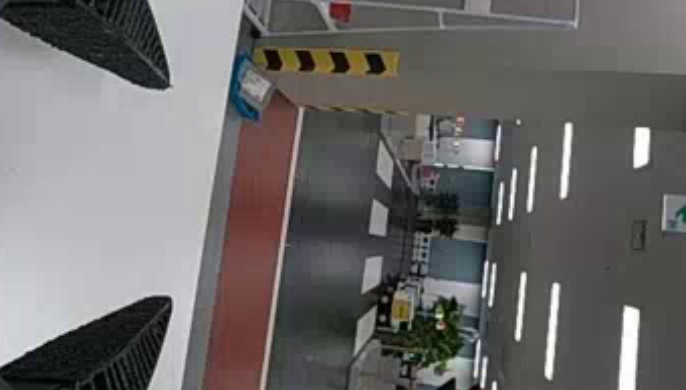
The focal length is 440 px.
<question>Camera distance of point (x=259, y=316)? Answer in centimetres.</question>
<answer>About 292.3 cm</answer>
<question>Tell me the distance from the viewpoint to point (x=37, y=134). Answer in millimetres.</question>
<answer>About 346 mm</answer>
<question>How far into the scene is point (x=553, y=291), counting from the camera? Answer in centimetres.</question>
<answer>About 574.5 cm</answer>
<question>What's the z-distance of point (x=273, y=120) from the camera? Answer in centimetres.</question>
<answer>About 281.3 cm</answer>
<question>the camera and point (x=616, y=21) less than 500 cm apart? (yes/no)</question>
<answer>Yes</answer>
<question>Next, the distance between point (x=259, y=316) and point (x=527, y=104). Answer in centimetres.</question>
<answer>About 212.9 cm</answer>
